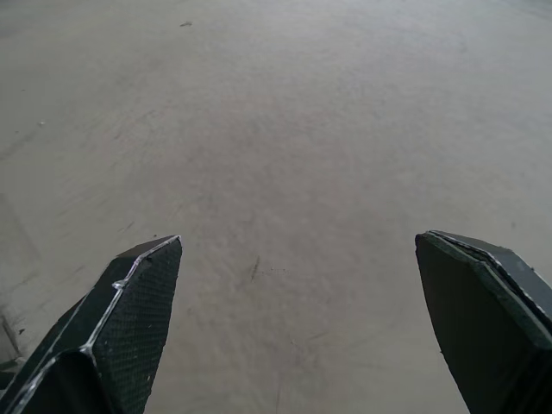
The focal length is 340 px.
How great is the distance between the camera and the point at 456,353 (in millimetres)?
76

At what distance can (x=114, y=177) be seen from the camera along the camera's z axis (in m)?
0.180

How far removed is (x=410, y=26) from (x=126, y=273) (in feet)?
0.838

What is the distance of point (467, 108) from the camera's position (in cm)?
19.1

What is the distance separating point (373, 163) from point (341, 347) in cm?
9.2

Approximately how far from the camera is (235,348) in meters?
0.127

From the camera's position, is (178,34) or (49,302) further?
(178,34)

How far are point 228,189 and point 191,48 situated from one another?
13.2 centimetres

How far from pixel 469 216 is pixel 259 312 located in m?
0.103

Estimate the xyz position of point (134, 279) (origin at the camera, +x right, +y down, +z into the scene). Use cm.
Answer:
(-2.9, 1.5, 7.2)

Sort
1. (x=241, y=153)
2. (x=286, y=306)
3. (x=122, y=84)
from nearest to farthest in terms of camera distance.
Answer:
(x=286, y=306), (x=241, y=153), (x=122, y=84)

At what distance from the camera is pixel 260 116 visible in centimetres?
19.9

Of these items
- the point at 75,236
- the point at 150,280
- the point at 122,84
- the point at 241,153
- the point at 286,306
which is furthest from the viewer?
the point at 122,84

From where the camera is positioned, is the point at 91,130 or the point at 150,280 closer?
the point at 150,280

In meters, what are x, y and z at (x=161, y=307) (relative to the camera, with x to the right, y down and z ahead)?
(-0.027, 0.025, 0.084)

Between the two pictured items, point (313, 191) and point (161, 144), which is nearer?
point (313, 191)

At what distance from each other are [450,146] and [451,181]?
0.080ft

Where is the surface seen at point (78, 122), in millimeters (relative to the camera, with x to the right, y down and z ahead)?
(-118, -51, 206)

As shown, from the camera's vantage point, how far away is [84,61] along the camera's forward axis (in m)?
0.242

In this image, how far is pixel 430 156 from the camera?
0.568 ft

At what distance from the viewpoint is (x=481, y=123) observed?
0.602ft

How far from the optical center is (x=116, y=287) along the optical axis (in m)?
0.068

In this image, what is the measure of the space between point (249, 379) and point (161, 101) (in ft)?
0.555
